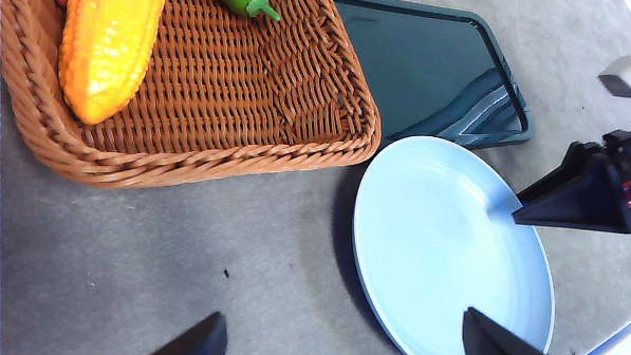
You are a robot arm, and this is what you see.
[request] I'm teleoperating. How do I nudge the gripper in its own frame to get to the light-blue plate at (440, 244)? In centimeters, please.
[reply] 7.5 cm right, 9.4 cm down, 25.0 cm forward.
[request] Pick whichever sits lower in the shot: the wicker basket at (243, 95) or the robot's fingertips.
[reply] The robot's fingertips.
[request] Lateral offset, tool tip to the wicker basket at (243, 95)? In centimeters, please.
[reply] 7.1 cm left.
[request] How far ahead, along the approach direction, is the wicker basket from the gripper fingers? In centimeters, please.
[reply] Approximately 23.1 cm.
